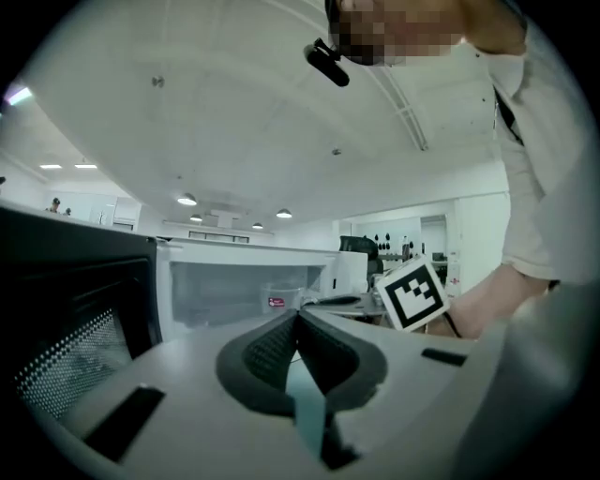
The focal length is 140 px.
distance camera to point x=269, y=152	331.4 centimeters
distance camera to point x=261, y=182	465.8 centimeters
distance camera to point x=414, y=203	258.3 centimeters
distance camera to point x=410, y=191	266.1 centimeters
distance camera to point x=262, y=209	671.3 centimeters
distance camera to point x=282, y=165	386.3 centimeters
